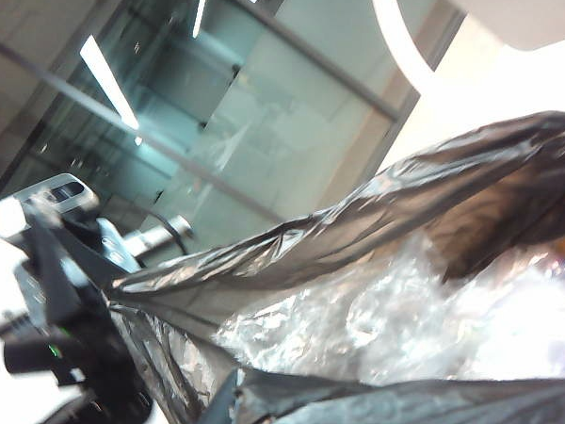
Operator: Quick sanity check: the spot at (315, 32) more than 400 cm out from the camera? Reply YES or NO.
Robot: NO
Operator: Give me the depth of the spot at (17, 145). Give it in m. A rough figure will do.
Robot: 3.07 m
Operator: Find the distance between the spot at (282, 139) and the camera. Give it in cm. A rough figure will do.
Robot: 289 cm
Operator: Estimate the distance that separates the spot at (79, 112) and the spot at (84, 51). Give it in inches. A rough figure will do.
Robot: 16 in
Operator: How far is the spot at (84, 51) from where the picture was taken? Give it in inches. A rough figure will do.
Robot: 113 in
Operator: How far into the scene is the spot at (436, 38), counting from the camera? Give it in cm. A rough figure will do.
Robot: 307 cm
